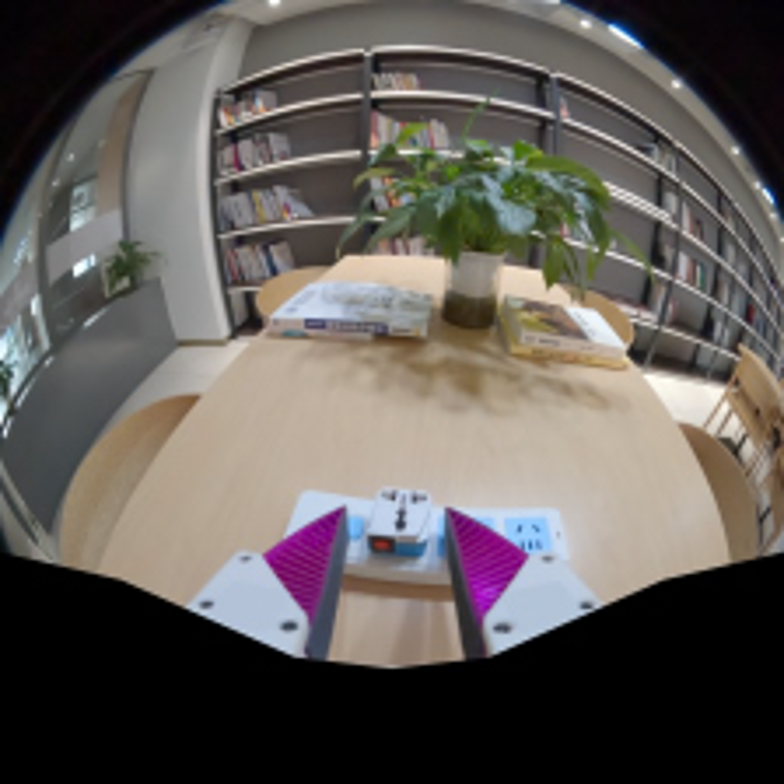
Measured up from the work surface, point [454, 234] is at 169 millimeters.
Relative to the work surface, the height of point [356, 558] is 29 millimeters.
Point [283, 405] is 0 millimeters above the work surface.
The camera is 219 millimeters above the work surface.
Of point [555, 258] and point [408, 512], point [408, 512] is lower.
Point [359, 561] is 28 millimeters above the work surface.
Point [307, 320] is 30 millimeters above the work surface.
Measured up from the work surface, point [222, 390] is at 0 millimeters.
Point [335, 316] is 33 millimeters above the work surface.
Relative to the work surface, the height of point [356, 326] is 24 millimeters.
